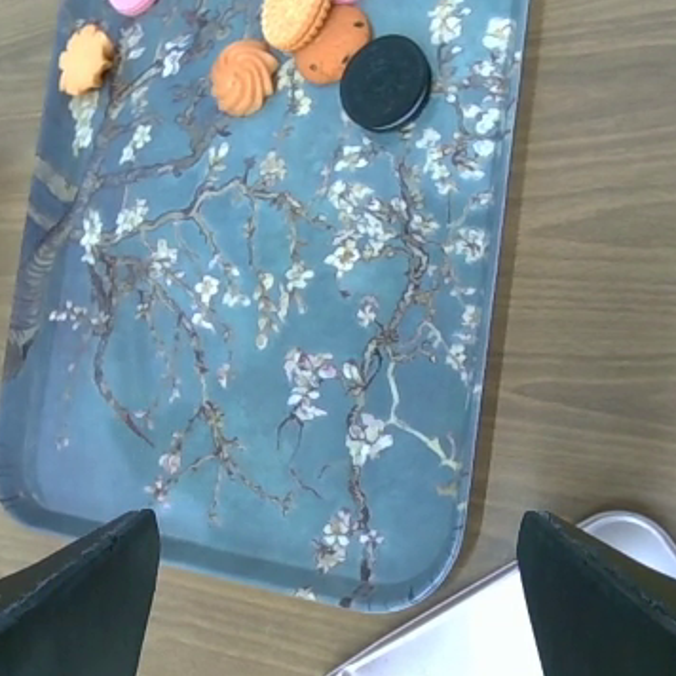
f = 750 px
The Euclidean distance from the gripper fingertips to the round orange cookie @ (323,61) is 12 inches.
Projected onto the approach axis, the distance from the fingertips to the black cookie @ (388,80) comes to 11 inches.
To grasp the black cookie @ (388,80), the jaws have to slide right.
To grasp the flowered tray @ (251,318), the jaws have to slide left.
